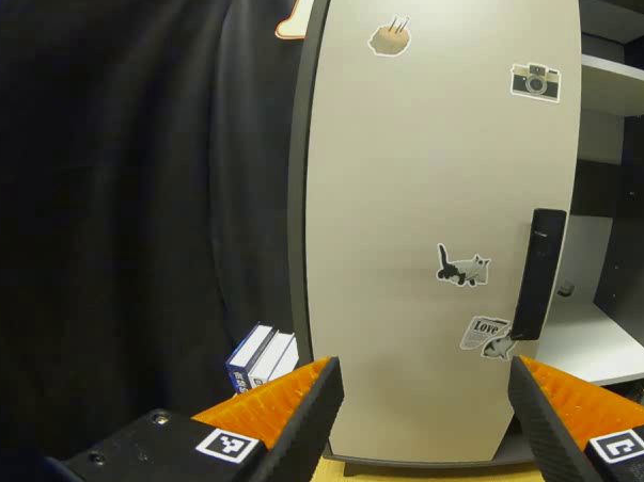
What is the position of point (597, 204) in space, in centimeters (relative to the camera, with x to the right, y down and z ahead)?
(50.0, -7.1, 47.4)

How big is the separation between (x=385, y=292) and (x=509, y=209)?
0.15 metres

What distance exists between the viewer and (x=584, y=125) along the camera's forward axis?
44.2 cm

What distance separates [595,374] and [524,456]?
22.1cm

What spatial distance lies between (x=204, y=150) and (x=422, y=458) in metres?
0.83

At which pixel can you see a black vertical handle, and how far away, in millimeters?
(539, 273), 244 millimeters

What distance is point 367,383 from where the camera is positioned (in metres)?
0.37

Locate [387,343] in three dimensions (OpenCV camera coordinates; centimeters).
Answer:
(6.3, 12.5, 34.4)

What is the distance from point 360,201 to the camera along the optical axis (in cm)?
30.2

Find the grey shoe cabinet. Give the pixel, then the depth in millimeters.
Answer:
(439, 177), 277 millimeters

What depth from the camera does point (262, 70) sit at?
0.71 metres

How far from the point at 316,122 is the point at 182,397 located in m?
0.90

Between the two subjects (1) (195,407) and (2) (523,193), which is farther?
(1) (195,407)

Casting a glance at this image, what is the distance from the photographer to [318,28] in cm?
26.3

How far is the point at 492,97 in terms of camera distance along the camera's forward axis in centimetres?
24.3

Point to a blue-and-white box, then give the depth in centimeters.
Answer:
(268, 356), 54.5 centimeters

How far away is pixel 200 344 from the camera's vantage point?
846 mm

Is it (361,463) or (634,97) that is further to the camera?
(361,463)

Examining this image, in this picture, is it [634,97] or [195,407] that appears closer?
[634,97]

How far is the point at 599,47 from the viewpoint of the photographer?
372 millimetres

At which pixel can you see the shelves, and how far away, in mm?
[642, 92], 243 mm
